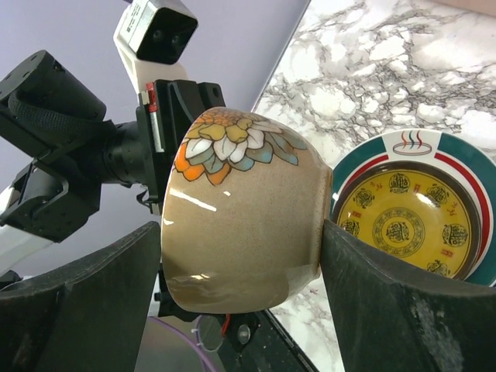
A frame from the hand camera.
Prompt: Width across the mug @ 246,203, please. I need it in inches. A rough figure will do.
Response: roughly 3 in

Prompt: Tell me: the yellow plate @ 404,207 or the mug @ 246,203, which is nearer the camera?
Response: the mug

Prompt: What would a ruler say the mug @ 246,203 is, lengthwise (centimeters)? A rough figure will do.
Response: roughly 9 cm

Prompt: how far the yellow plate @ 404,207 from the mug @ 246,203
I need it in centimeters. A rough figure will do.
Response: roughly 27 cm

